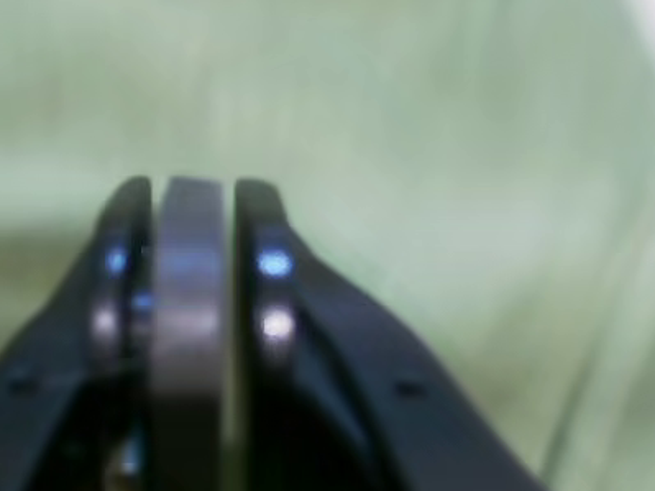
Find the depth of the surface at [347, 424].
7.8 cm
Checking: how far is the surface at [422, 394] from my camera right now?
7.9 cm
Looking at this photo, what's the depth of the surface at [366, 444]?
7.5 cm
Distance from the surface at [447, 424] to the surface at [347, 424]?
0.9 cm
how about the surface at [373, 412], is it farther than 4.7 cm from the camera
True or false?
true
Work out how far the surface at [437, 421] is from the camera's viewpoint.
7.6 cm
Kindly provide the distance between the surface at [422, 394] and the surface at [366, 444].
0.7 cm
How far away from the viewer does the surface at [447, 424] sit?
7.5 cm
